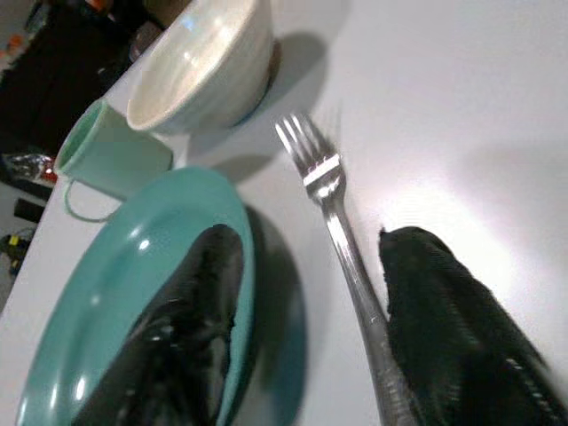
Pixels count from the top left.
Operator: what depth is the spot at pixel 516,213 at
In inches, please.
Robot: It's 5.0 in away.
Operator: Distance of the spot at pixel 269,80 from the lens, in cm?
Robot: Around 28.8 cm.
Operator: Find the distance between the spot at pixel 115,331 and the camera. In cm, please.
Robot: It's about 26.4 cm away.
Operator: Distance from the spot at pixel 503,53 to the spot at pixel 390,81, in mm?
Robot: Looks like 56 mm.
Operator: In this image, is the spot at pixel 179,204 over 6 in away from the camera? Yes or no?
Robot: yes
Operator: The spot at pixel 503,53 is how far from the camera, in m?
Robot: It's about 0.159 m away.
